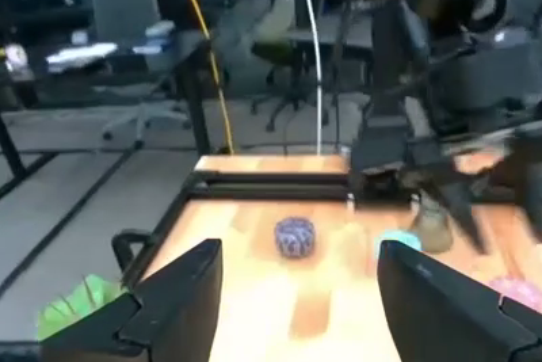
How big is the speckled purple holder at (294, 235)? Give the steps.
Actual span ~ 6.4 cm
Edges: (294, 217), (294, 258)
Span in pixels = 258 - 217 = 41 px
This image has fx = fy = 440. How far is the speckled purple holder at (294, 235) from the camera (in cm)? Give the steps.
Depth = focal length * actual span / span in pixels = 440 * 6.4 / 41 = 68.7 cm
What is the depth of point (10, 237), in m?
2.384
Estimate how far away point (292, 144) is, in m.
2.942
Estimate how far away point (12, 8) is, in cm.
359.3
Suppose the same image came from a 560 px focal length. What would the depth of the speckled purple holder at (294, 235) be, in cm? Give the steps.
Depth = focal length * actual span / span in pixels = 560 * 6.4 / 41 = 87.4 cm
